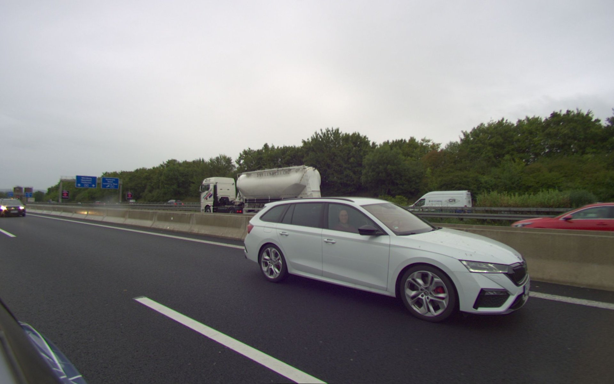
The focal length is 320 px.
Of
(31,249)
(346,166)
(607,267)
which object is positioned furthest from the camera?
(346,166)

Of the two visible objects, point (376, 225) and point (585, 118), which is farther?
point (585, 118)

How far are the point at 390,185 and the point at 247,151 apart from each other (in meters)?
41.9

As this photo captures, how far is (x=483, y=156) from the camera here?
43.6 meters

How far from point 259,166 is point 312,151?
14595 millimetres

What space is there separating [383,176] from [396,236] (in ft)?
138

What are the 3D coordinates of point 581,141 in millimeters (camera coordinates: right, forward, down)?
(33325, 38124, -5680)

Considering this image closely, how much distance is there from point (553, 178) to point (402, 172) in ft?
54.9

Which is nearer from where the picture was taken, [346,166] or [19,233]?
[19,233]

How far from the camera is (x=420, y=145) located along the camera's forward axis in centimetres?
5428

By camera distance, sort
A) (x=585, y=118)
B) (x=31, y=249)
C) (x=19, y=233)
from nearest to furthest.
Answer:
(x=31, y=249)
(x=19, y=233)
(x=585, y=118)

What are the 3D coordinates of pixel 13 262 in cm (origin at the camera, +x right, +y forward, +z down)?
(-681, 754, 165)

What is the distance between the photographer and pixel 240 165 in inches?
3027

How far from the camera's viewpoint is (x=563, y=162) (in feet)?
118

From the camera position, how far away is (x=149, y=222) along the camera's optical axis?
52.0 feet

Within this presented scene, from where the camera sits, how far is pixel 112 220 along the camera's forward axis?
19.3 m

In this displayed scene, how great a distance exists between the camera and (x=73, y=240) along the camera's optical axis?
1168 cm

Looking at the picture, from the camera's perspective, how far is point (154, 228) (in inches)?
595

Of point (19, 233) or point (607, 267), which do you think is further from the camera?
point (19, 233)

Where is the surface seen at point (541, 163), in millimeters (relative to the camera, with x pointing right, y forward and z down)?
(29183, 38852, -3205)

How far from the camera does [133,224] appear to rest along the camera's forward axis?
16.8 metres

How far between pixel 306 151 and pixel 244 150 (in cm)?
2378

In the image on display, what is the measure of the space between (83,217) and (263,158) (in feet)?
151
